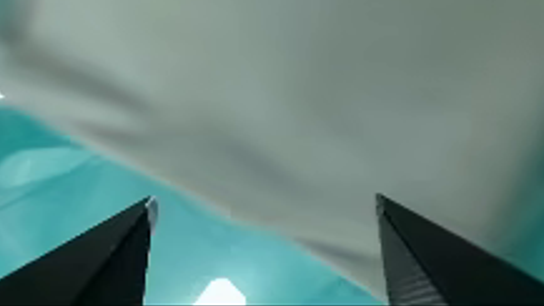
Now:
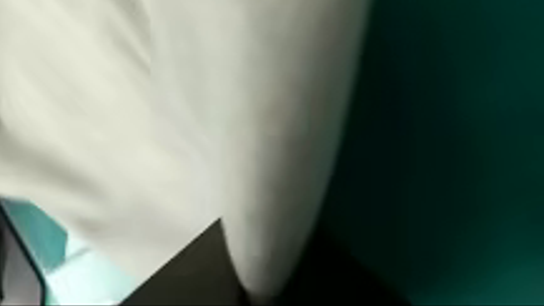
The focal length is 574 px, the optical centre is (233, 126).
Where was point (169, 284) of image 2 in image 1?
on the gripper
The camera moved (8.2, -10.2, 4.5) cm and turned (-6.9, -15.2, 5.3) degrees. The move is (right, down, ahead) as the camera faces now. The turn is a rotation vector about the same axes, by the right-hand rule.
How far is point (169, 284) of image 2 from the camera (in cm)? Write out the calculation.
Same point in image 1: it moves with the camera, so can't triangulate
Depth by eye: about 11.2 cm
